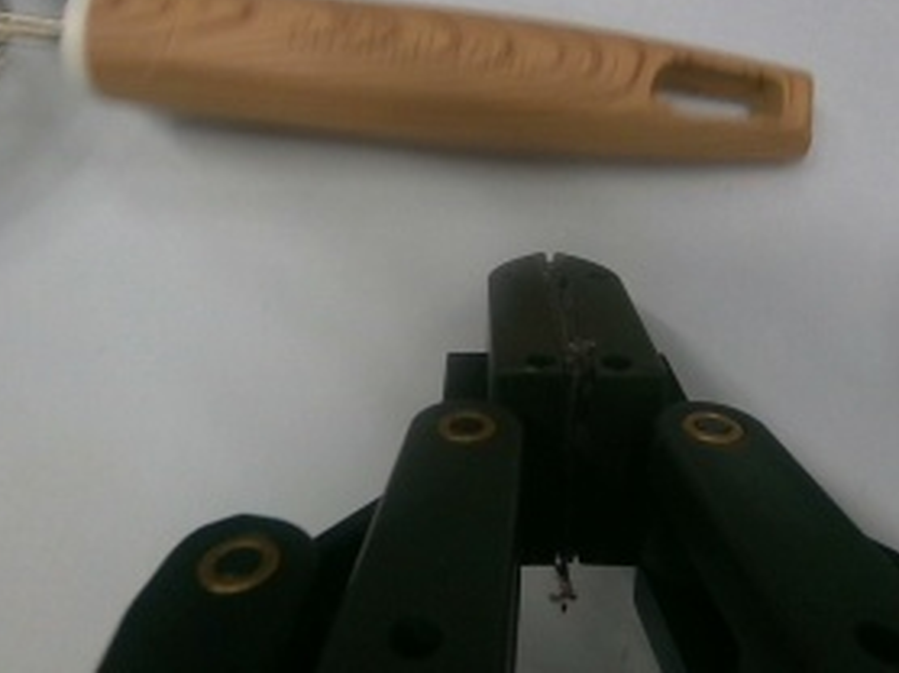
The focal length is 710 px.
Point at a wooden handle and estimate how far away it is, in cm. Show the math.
Position in the image: (447, 79)
Edges: (80, 39), (810, 117)
Size in pixels = √((810 - 80)² + (117 - 39)²) = 734 px
True size ≈ 12.2 cm
Depth = focal length · true size / size in pixels = 710 · 12.2 / 734 = 11.8 cm
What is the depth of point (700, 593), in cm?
6.4
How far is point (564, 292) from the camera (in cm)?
9.0
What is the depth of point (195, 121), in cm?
13.5
